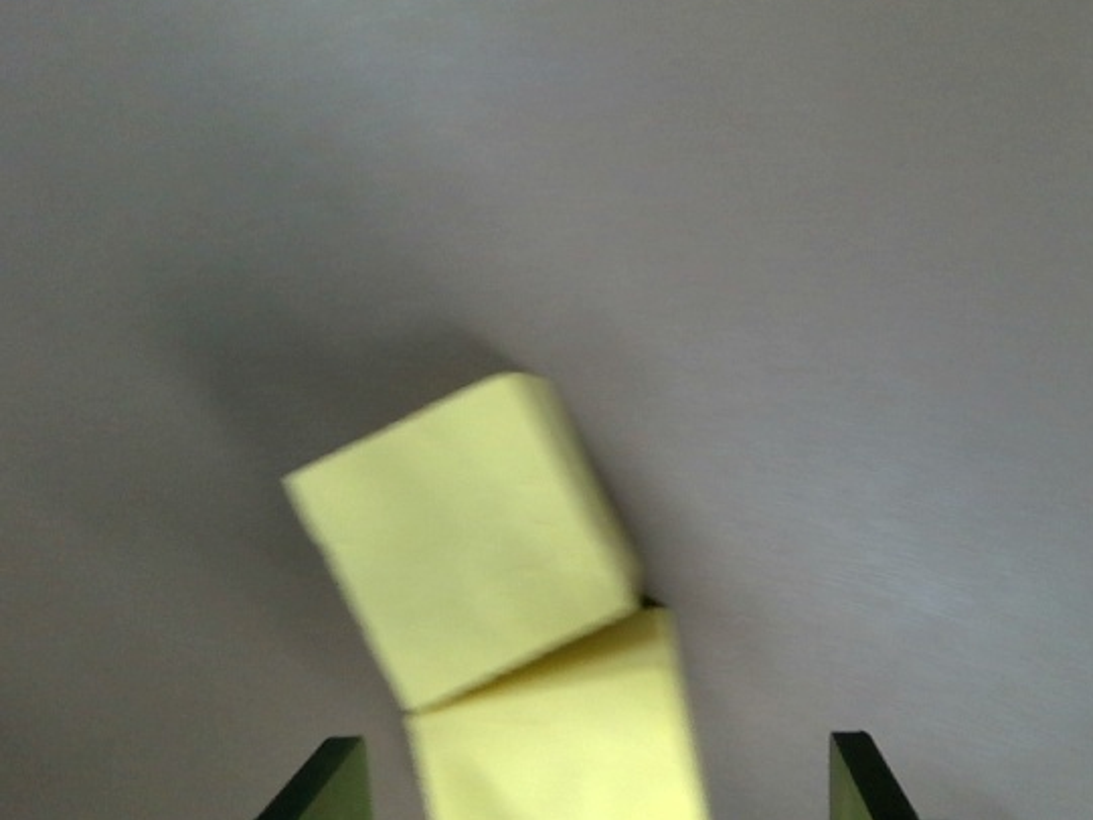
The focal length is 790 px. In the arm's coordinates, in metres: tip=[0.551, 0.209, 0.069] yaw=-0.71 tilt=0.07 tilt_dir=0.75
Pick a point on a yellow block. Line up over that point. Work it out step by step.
Yellow block: pixel (559, 774)
Going straight down, the gripper lands at: (604, 716)
Error right in the picture ≈ -0.011 m
Error up in the picture ≈ -0.013 m
Picture right, in the arm's axes = (cos(yaw), sin(yaw)) = (cos(-0.71), sin(-0.71)) = (0.758, -0.652)
Picture up, in the arm's axes = (-sin(yaw), cos(yaw)) = (0.652, 0.758)
Move = error right · picture right + error up · picture up = -0.011 · (0.758, -0.652) + (-0.013) · (0.652, 0.758) = (-0.017, -0.003) m
Target = tip + move = (0.551, 0.209) + (-0.017, -0.003) = (0.534, 0.206) m
Length of the move = √((-0.017)² + (-0.003)²) = 0.017 m
Already lined up (within 0.02 m)? 0.017 < 0.02, so yes
